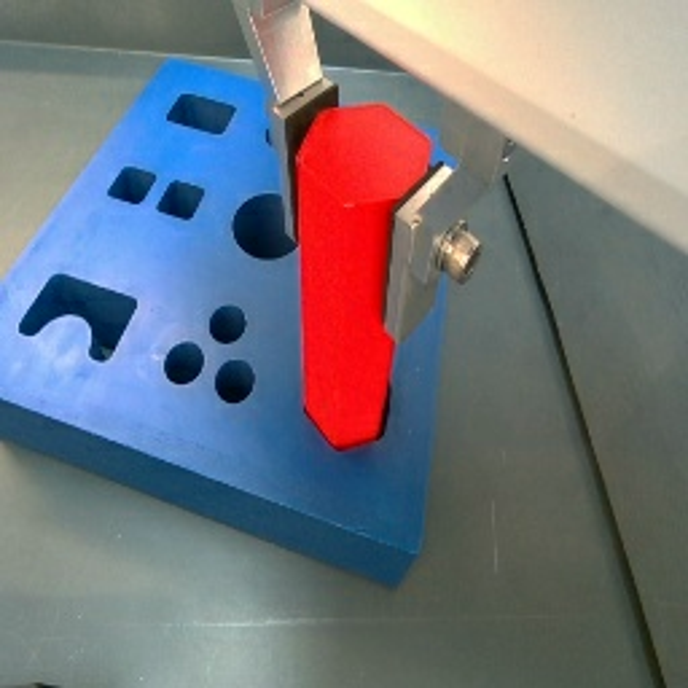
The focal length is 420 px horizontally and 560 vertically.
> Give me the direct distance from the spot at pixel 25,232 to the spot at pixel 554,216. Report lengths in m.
approximately 0.390 meters
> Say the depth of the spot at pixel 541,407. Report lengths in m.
approximately 0.267 meters
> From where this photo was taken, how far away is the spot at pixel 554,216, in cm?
approximately 31.5 centimeters
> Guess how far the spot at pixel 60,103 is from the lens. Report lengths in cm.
approximately 36.9 centimeters
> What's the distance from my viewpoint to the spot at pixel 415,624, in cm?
approximately 20.5 centimeters
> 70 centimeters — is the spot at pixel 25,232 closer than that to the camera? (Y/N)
Y
